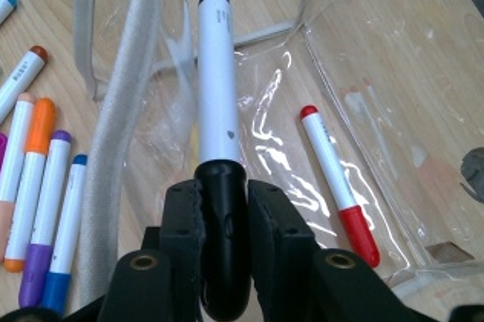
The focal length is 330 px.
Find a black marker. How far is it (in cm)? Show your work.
Position in the image: (216, 98)
Opposite edges: (199, 161), (238, 160)
Apparent size = √((238 - 199)² + (161 - 160)²) = 39 px
Real size ≈ 1.5 cm
Depth = focal length × real size / apparent size = 330 × 1.5 / 39 = 12.7 cm
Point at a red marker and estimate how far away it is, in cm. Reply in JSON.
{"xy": [333, 178], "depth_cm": 26.2}
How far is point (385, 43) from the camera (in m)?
0.30
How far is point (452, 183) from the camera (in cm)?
27.9
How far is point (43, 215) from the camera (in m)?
0.24
